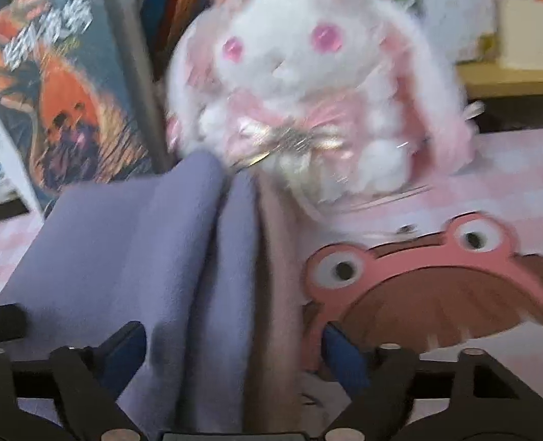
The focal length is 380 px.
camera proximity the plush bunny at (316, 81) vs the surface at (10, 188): The plush bunny at (316, 81).
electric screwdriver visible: Nope.
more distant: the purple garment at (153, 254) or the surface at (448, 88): The surface at (448, 88).
